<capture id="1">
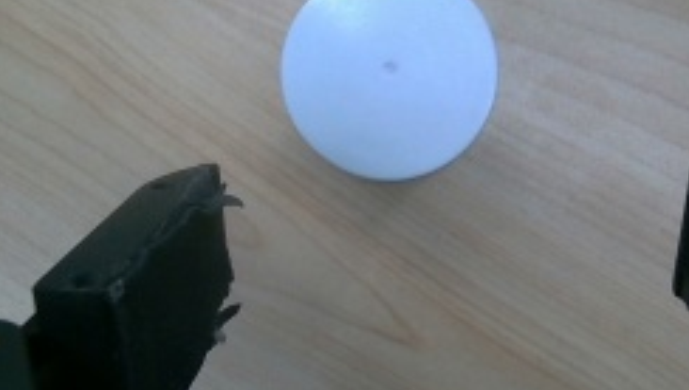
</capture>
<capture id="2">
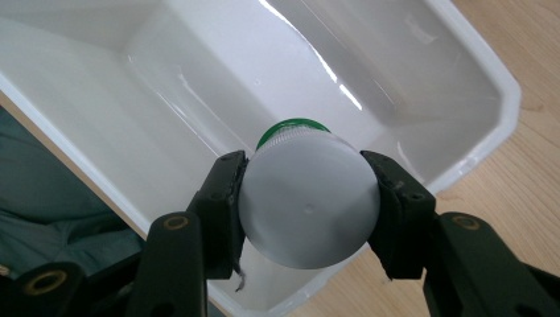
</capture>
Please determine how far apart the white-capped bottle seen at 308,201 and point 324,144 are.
1.7 cm

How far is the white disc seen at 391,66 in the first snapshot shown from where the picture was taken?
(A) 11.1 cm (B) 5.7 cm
A

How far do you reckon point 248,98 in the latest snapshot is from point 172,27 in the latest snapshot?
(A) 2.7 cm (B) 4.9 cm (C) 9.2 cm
C

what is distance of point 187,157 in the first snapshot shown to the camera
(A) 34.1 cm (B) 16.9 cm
B

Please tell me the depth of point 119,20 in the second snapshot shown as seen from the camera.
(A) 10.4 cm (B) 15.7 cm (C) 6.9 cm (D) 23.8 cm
D

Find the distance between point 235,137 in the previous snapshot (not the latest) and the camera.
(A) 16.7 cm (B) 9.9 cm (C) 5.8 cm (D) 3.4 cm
A

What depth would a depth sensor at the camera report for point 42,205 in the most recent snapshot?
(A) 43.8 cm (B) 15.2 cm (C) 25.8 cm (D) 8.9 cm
A

